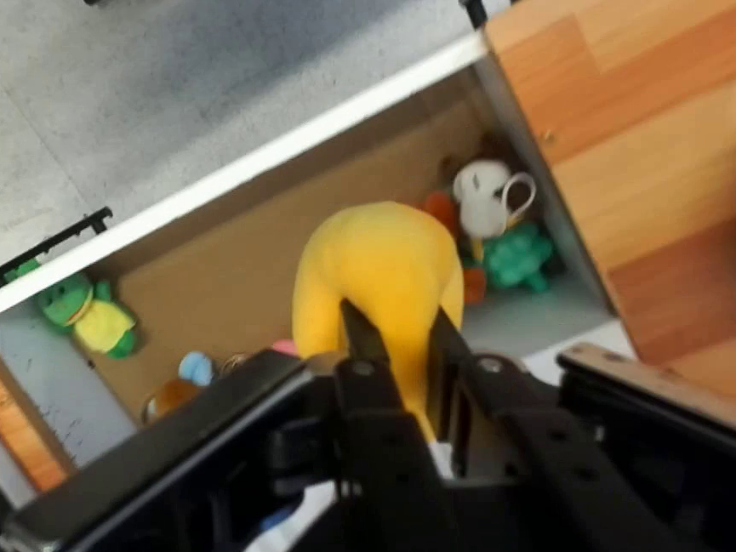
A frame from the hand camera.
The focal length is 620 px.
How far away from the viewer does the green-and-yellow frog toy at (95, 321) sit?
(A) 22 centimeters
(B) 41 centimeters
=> B
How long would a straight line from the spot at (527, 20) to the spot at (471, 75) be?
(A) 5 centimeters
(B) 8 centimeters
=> B
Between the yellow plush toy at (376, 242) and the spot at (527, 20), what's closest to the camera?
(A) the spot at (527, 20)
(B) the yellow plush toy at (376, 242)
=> B
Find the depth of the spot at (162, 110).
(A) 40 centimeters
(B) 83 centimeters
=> B
